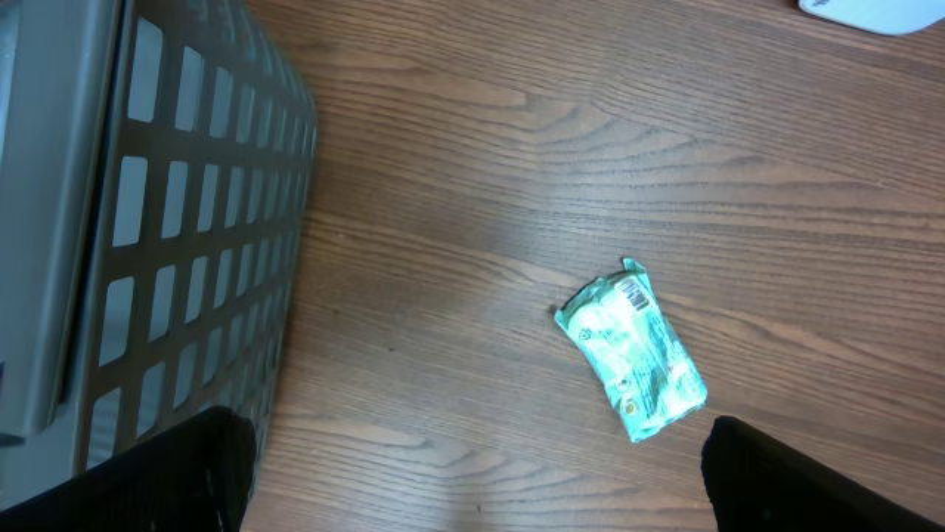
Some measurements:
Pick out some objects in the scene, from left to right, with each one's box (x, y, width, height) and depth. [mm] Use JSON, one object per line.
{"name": "gray plastic basket", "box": [0, 0, 316, 505], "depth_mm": 164}
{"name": "teal plastic packet", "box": [555, 259, 152, 183], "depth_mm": 358}

